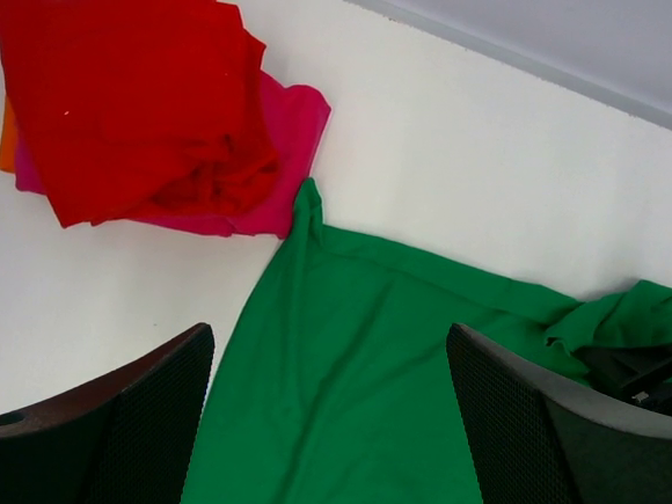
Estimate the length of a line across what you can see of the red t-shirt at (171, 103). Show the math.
True span ≈ 19.5 cm
Edge pixels: (15, 113), (258, 98)
Span in the image = √((258 − 15)² + (113 − 98)²) = 243 px
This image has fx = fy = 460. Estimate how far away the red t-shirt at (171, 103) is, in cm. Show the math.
Distance = focal length × true span / span in the image = 460 × 19.5 / 243 = 36.9 cm
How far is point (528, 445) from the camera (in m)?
0.093
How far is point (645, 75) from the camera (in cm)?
52.8
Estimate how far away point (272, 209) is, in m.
0.430
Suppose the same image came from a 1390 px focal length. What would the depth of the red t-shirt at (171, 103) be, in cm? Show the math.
Distance = focal length × true span / span in the image = 1390 × 19.5 / 243 = 111.5 cm
